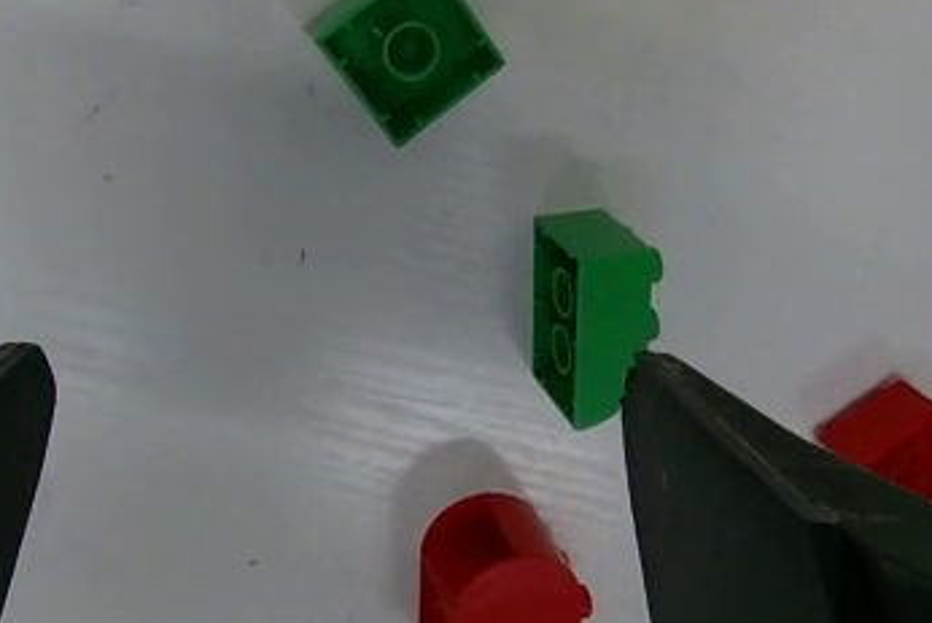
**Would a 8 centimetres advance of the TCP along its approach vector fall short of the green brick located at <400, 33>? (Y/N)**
Y.

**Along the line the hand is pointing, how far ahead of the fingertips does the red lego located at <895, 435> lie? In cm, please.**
Approx. 7.3 centimetres.

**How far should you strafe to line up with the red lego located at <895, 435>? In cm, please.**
16.0 centimetres right.

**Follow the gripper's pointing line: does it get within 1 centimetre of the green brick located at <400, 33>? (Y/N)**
N.

